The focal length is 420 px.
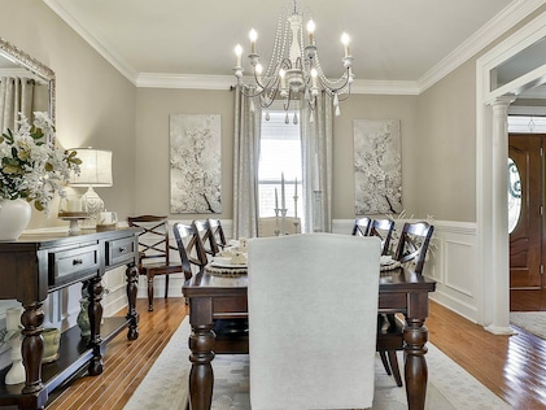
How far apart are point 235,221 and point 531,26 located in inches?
139

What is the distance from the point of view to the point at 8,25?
108 inches

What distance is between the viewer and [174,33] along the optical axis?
395 centimetres

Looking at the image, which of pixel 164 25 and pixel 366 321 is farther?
pixel 164 25

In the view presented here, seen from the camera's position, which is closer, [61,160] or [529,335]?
[61,160]

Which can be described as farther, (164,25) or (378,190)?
(378,190)

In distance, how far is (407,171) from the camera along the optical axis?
5339 millimetres

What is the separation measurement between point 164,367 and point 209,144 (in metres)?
2.98

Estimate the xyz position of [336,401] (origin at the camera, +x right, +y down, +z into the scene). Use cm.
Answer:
(24, 73, 152)

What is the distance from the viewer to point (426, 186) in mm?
5024

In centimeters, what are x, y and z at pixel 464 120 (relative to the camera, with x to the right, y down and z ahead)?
(192, -85, 410)

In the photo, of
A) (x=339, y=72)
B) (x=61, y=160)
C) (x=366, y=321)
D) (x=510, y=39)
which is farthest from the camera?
(x=339, y=72)

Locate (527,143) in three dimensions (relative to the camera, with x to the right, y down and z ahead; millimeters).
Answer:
(3376, -818, 5370)

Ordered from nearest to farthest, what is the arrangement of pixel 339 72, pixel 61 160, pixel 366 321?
pixel 366 321, pixel 61 160, pixel 339 72

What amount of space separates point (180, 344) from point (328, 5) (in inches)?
114

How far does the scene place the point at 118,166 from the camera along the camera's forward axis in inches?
185

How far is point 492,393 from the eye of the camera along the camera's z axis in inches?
90.7

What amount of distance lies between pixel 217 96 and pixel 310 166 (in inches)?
56.2

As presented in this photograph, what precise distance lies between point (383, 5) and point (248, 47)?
1.50m

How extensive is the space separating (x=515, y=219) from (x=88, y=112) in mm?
5168

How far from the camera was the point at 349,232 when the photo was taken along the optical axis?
5.23m

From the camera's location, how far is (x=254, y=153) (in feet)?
17.0

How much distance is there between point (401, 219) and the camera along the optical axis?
5.22m
